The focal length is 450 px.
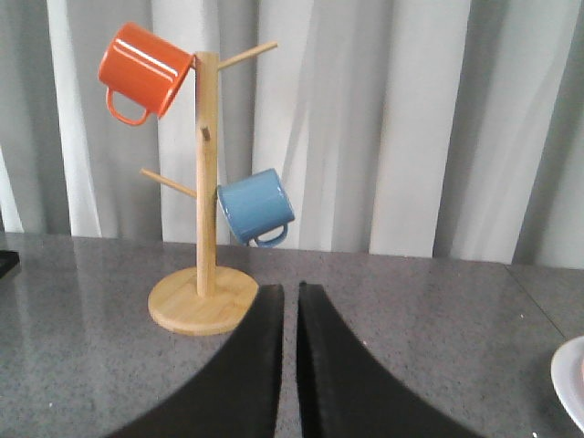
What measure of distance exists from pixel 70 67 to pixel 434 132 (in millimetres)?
479

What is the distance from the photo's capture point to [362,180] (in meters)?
0.665

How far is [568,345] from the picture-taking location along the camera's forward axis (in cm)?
45.5

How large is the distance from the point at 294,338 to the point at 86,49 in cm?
44.2

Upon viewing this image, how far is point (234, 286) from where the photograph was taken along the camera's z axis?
0.561m

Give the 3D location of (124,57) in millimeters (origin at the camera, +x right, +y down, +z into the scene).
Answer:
(-146, -134, 403)

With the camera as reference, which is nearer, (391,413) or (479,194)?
(391,413)

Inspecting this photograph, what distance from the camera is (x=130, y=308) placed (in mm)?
526

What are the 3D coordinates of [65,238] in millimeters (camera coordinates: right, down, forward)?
(-333, 45, 674)

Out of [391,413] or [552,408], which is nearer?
[391,413]

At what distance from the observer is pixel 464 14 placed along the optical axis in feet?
1.767

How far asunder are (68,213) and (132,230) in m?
0.098

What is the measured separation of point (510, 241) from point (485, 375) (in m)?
0.284

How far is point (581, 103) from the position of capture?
612 mm

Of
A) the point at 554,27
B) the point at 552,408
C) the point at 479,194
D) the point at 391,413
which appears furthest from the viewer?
the point at 479,194

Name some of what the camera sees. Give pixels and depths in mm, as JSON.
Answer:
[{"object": "wooden tree", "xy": [205, 220], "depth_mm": 503}]

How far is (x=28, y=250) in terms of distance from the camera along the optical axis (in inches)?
24.89

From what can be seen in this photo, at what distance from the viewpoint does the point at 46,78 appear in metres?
0.629
